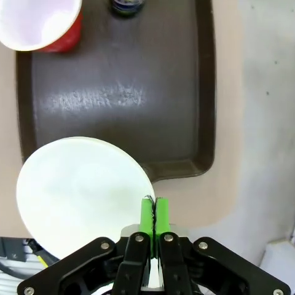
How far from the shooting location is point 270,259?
5.106 feet

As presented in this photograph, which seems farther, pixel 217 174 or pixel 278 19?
pixel 278 19

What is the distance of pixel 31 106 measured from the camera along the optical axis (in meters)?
0.295

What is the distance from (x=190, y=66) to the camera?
1.055 feet

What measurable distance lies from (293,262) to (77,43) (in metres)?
1.912

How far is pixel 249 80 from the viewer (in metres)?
1.284

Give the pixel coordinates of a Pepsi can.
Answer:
(127, 6)

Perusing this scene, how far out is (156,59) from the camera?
1.019 feet

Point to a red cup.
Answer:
[39,25]

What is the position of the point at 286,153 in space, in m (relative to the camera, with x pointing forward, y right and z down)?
(1.449, 1.044, 0.039)

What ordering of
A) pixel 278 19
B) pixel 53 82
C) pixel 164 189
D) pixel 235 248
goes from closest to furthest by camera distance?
pixel 53 82 < pixel 164 189 < pixel 278 19 < pixel 235 248

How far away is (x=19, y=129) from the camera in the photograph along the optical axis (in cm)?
27.8

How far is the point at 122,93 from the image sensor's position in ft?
1.033

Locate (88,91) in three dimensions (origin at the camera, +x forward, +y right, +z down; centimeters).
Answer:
(30.7, -8.5, -8.1)

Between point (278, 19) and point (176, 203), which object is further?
point (278, 19)

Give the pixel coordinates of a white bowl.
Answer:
(82,190)

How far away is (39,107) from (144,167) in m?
0.186

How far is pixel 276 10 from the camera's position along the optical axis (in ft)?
3.905

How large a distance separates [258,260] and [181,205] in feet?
6.054

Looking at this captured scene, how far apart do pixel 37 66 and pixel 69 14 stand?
5.05 inches
